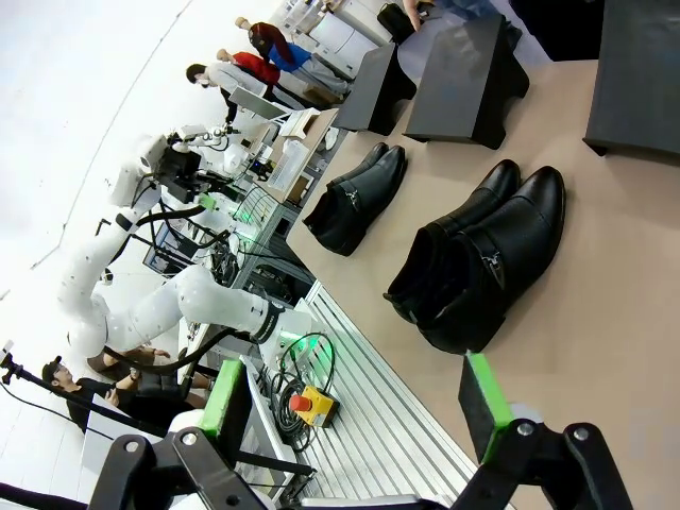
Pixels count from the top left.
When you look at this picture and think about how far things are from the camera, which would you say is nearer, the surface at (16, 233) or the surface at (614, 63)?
The surface at (614, 63).
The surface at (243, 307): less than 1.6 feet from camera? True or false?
False.
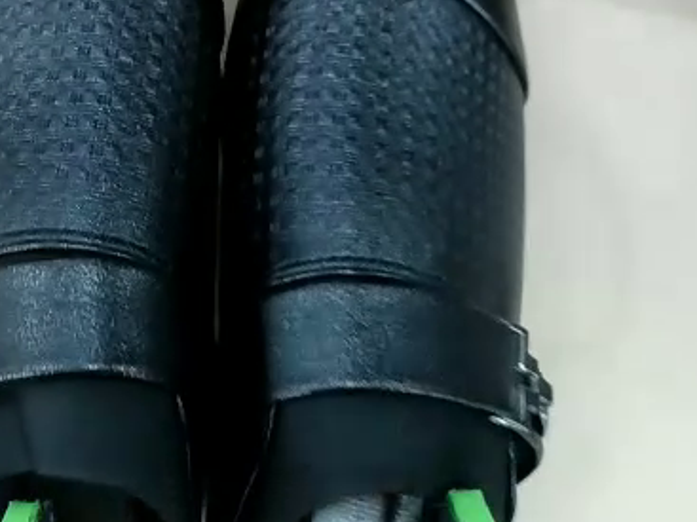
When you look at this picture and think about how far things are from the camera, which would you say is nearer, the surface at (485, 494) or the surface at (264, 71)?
The surface at (485, 494).
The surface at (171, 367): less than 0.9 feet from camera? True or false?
True.
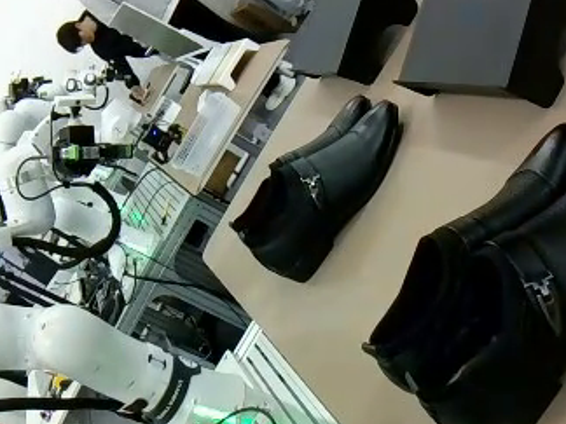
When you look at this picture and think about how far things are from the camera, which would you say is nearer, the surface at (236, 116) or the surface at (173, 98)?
The surface at (236, 116).
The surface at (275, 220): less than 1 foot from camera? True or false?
False.
